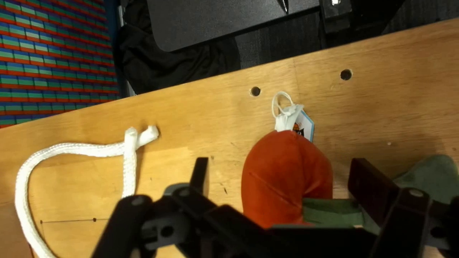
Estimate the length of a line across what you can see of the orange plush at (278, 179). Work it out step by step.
Actual span ≈ 6.5 cm
Edge pixels: (241, 179), (332, 179)
Span in pixels = 332 - 241 = 91 px
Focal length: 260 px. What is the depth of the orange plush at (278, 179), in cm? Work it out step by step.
Distance = focal length × actual span / span in pixels = 260 × 6.5 / 91 = 18.6 cm
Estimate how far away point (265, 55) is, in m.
1.18
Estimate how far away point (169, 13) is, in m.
0.29
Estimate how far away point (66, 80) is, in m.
1.02
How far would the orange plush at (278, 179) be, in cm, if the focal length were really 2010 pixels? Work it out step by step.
Distance = focal length × actual span / span in pixels = 2010 × 6.5 / 91 = 143.6 cm
